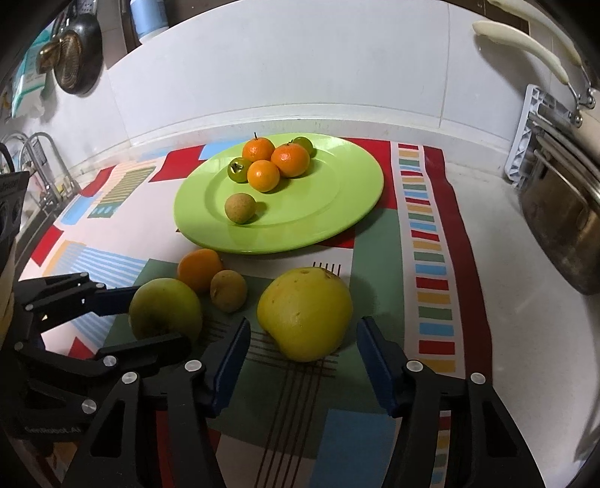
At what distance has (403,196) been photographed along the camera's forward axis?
0.217 m

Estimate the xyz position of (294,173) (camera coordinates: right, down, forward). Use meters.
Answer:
(-0.010, -0.089, 0.232)

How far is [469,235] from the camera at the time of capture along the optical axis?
180mm

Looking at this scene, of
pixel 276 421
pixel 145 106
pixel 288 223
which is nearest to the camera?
pixel 276 421

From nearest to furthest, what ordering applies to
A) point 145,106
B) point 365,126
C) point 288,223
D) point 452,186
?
1. point 288,223
2. point 452,186
3. point 365,126
4. point 145,106

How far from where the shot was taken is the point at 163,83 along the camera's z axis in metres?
0.256

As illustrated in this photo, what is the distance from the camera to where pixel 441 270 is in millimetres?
158

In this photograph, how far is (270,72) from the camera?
0.242 metres

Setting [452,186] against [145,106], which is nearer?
[452,186]

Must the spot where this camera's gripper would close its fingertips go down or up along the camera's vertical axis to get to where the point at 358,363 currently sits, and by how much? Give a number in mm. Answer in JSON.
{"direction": "down", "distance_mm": 26}

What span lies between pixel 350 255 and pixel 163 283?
0.437 ft

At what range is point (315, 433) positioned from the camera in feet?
0.326

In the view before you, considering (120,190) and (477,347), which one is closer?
(477,347)

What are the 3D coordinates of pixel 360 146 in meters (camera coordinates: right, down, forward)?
(0.074, -0.143, 0.267)

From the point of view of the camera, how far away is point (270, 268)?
0.174 metres

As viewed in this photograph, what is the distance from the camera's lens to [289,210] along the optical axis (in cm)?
20.8

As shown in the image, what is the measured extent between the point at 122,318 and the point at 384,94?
0.389 metres

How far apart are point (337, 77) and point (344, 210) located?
0.206 metres

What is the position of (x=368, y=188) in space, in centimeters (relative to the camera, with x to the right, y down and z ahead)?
(5.9, -6.4, 19.9)

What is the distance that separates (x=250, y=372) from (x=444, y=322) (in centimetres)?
13.1

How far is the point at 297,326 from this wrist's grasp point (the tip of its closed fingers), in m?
0.031

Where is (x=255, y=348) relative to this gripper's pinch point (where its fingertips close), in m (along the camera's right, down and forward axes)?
(-0.031, 0.020, 0.006)

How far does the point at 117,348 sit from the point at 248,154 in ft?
0.776

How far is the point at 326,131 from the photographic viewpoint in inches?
11.31

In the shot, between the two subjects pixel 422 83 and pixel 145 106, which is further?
pixel 145 106

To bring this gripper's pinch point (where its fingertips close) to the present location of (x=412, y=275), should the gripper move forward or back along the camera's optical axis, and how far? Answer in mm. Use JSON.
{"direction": "forward", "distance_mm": 29}

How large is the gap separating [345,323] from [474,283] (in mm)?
124
